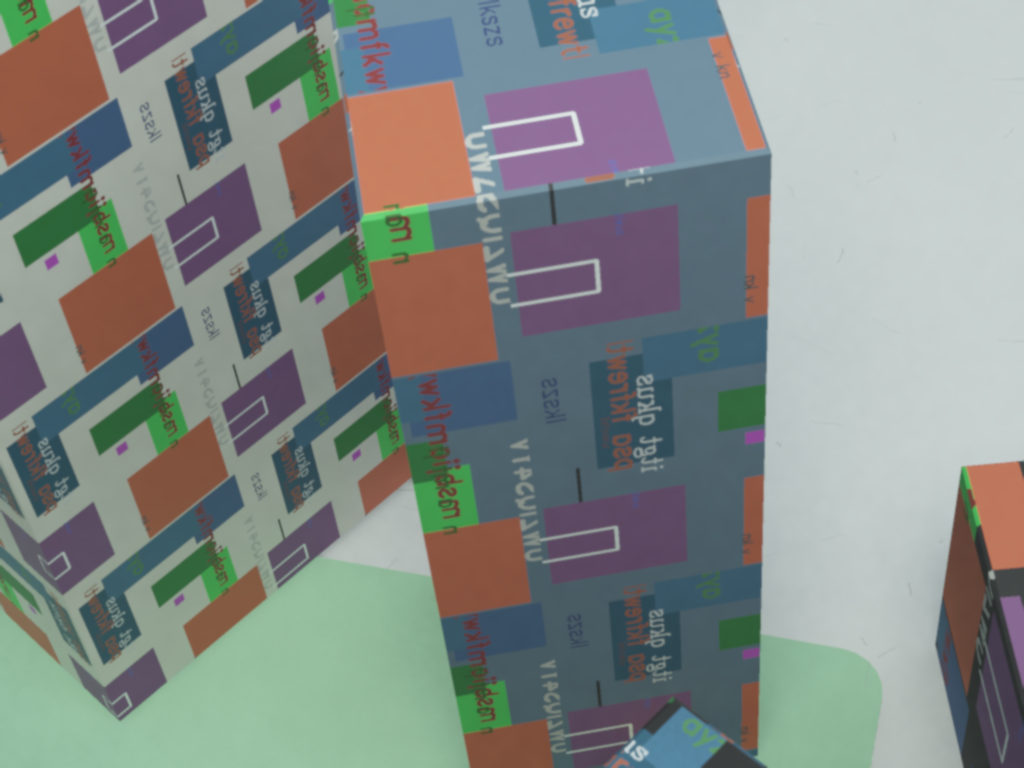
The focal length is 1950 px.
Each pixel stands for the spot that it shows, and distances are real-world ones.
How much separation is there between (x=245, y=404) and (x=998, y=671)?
17.8cm

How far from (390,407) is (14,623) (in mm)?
112

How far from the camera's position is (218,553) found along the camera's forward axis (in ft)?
1.550

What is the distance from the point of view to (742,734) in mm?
449

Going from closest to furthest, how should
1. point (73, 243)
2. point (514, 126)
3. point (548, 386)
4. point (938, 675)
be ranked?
point (514, 126) < point (548, 386) < point (73, 243) < point (938, 675)

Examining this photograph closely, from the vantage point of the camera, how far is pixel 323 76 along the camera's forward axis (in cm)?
41.3

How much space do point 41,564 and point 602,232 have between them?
177mm

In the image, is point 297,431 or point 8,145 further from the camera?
point 297,431

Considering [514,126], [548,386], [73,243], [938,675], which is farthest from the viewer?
[938,675]

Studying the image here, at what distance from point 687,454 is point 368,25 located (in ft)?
0.326

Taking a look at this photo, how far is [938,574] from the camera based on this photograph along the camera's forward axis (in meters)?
0.488

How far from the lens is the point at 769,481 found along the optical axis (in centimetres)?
51.2

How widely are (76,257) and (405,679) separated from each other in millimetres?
148

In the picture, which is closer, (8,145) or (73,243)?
(8,145)

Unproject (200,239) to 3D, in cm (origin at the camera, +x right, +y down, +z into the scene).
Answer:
(-6.6, -3.0, 41.0)

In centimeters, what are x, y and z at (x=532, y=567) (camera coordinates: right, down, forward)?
(0.4, 3.6, 38.7)

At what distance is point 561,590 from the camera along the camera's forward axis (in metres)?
0.395

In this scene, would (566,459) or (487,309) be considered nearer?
(487,309)

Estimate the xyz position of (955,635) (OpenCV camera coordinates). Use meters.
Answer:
(0.102, 0.058, 0.447)

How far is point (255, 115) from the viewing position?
15.88 inches

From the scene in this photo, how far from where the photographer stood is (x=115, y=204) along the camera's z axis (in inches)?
15.22

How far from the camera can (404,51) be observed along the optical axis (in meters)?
0.335

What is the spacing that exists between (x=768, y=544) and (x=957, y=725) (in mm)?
70
